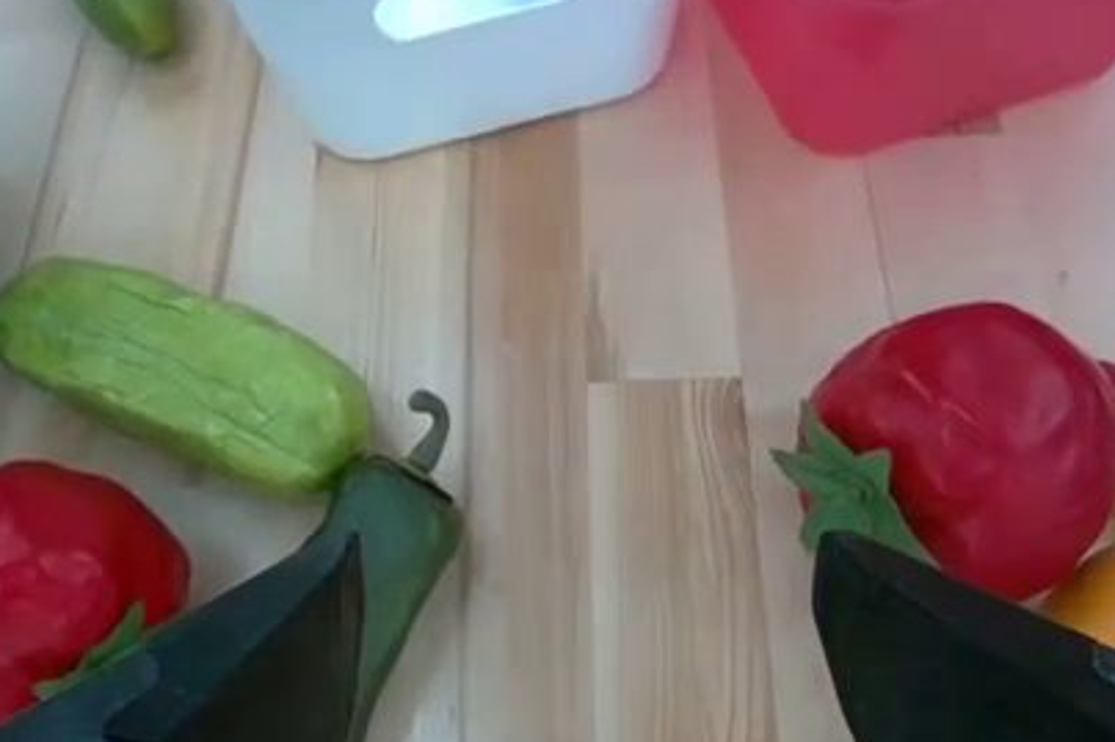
Q1. How wide must the gripper open to fit around the red tomato at (983, 442)?
A: 10.4 cm
B: 21.4 cm
C: 44.0 cm
D: 5.1 cm
A1. D

Q2. Roughly how far is the dark green pepper at (385, 553) from the red fruit at (17, 594) in the actual scene?
A: 4.0 cm
B: 7.8 cm
C: 2.1 cm
D: 1.1 cm
A2. B

Q3. If I'm looking through this camera, how far away is the red fruit at (17, 594)?
A: 18.6 cm
B: 8.8 cm
A3. A

Q4. What is the distance between the camera and the red tomato at (983, 442)?
A: 17.6 cm
B: 9.3 cm
A4. A

Q5. Q: distance between the red tomato at (983, 442) and the cucumber at (169, 373)?
A: 29.0 cm
B: 45.1 cm
C: 18.7 cm
D: 12.0 cm
A5. C

